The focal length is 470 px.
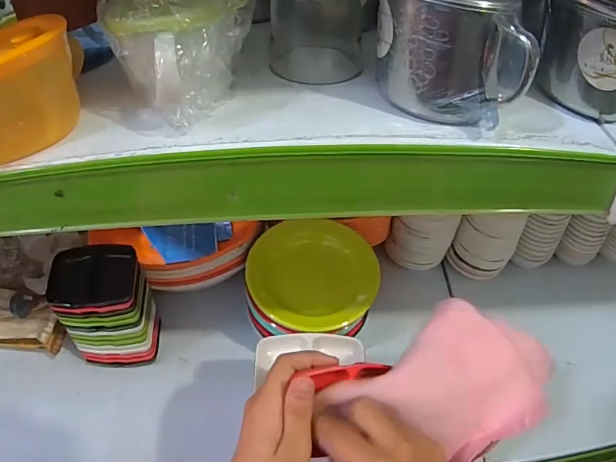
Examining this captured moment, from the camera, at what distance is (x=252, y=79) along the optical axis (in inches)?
11.98

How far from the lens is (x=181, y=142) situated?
248mm

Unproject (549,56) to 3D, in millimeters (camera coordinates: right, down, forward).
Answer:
(180, -129, 292)

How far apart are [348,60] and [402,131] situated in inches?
3.32

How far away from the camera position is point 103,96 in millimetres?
295

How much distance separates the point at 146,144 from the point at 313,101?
104 millimetres

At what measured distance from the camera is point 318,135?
25.2 cm

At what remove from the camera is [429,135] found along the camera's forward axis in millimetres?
255

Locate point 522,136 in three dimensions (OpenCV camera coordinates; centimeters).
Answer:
(13.4, -6.0, 26.2)

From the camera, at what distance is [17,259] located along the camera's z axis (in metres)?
0.47

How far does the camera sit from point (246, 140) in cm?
24.8

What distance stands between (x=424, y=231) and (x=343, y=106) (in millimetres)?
331

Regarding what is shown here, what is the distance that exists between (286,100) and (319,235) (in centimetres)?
24.1

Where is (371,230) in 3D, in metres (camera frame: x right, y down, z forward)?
(0.082, -0.002, 0.603)

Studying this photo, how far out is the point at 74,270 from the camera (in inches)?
17.80

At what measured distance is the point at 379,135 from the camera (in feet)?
0.83
